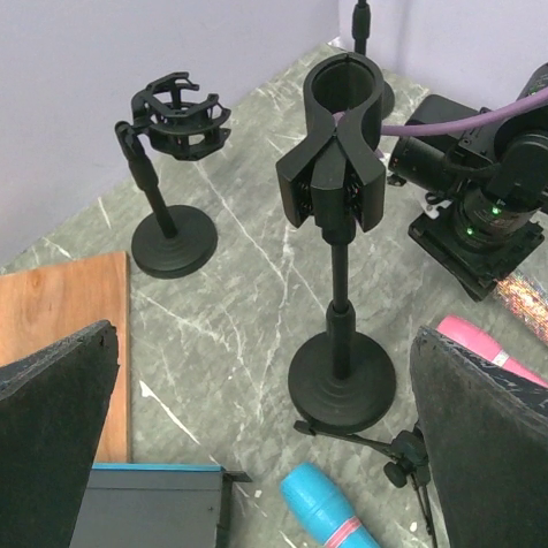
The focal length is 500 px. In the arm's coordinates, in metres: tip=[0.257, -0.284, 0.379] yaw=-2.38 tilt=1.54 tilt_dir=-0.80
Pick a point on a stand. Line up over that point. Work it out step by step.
Stand: pixel (339, 342)
Spot straight below the gripper: (310, 541)
Gap right in the picture: about 0.031 m
Gap up in the picture: about 0.139 m
Picture right, in the arm's axes = (cos(yaw), sin(yaw)) = (cos(-2.38), sin(-2.38)) = (-0.724, -0.690)
Picture up, in the arm's axes = (-sin(yaw), cos(yaw)) = (0.690, -0.724)
Move = gap right * picture right + gap up * picture up = 0.031 * (-0.724, -0.690) + 0.139 * (0.690, -0.724) = (0.073, -0.122) m
Goal = tip + move = (0.257, -0.284) + (0.073, -0.122) = (0.330, -0.406) m
Length of the move = sqrt(0.073^2 + (-0.122)^2) = 0.142 m
Lined up already (within 0.02 m)? 0.142 >= 0.02, so no
